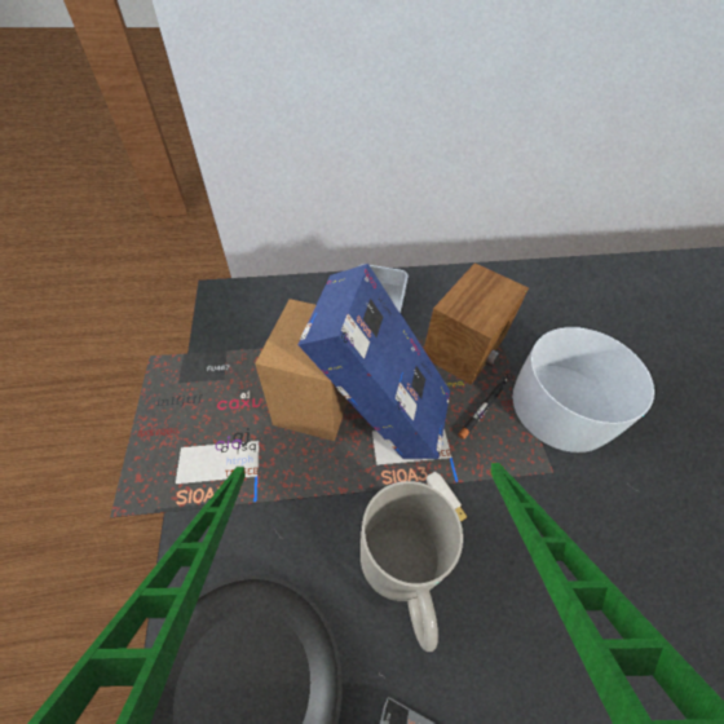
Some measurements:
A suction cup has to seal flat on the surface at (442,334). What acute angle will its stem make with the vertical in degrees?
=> 90 degrees
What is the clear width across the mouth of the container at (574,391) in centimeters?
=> 12 cm
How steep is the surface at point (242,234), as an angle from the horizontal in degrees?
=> 90 degrees
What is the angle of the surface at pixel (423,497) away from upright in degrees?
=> 0 degrees
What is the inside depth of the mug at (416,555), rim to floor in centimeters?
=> 9 cm
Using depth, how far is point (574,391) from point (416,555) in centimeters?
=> 28 cm
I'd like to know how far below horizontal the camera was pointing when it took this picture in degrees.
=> 53 degrees
